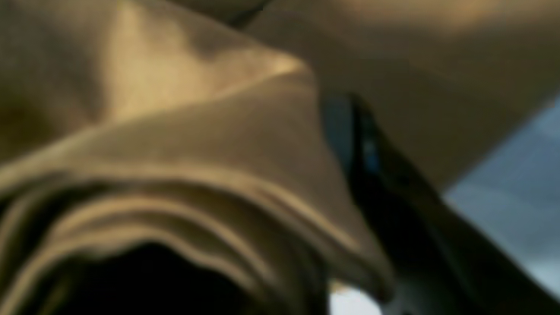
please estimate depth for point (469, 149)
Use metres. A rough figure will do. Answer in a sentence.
The range from the camera to point (469, 149) is 0.14 m.
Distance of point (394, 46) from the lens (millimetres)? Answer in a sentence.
From the lens, point (394, 46) is about 131 mm away.
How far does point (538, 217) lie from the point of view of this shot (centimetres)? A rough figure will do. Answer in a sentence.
From where the picture was taken, point (538, 217) is about 15 cm away.
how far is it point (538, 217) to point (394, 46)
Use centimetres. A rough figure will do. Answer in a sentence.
As the crow flies, point (538, 217) to point (394, 46) is 9 cm.
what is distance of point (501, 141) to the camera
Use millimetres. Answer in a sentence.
The z-distance from the camera to point (501, 141) is 138 mm.
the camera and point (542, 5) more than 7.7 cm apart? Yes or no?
Yes
